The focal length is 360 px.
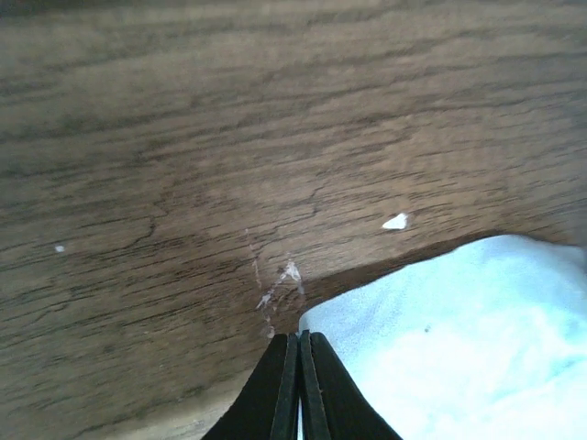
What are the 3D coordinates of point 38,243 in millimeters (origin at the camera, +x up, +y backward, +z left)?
(-5, -87, 63)

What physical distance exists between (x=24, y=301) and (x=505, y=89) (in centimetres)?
15.6

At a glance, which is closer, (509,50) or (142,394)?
(142,394)

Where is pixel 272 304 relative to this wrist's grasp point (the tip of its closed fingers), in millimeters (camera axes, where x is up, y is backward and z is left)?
(11, -10, 8)

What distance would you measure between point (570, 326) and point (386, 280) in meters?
0.080

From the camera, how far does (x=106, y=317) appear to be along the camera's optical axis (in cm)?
9.2

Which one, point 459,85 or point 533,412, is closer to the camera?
point 459,85

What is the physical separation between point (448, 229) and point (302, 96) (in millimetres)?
64

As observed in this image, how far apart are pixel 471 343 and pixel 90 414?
0.119 meters

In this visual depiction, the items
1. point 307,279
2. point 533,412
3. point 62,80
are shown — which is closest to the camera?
point 62,80

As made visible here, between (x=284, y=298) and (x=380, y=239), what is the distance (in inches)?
1.37

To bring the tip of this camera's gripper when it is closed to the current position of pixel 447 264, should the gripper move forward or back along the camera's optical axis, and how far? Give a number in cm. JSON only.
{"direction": "forward", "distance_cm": 2.5}

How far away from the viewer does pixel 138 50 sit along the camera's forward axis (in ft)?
0.293

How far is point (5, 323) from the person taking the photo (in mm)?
86

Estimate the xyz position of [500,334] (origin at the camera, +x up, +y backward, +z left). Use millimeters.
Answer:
(-40, -127, -72)

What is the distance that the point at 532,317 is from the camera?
0.425 ft

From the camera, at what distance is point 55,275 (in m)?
0.088

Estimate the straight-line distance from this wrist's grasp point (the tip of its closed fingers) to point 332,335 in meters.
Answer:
0.019

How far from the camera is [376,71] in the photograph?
10.7cm

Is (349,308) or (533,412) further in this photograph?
(533,412)

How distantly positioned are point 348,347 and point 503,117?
0.094 meters

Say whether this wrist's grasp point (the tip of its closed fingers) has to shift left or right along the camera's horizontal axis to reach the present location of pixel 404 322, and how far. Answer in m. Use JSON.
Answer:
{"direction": "right", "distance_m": 0.034}

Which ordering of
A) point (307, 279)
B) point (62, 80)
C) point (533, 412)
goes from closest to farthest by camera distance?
point (62, 80) → point (307, 279) → point (533, 412)

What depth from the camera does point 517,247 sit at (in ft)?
0.417

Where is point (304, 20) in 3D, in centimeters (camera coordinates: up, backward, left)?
(5.7, -10.0, -0.2)

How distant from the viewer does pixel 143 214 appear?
9.3 cm

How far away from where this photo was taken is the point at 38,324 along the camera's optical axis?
0.289ft
